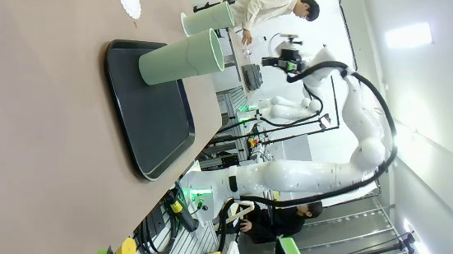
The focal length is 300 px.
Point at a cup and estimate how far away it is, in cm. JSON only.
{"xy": [196, 55], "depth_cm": 51.9}
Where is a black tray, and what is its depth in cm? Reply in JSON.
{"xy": [155, 117], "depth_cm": 61.9}
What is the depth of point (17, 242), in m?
0.241
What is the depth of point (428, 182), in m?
2.711
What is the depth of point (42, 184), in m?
0.293
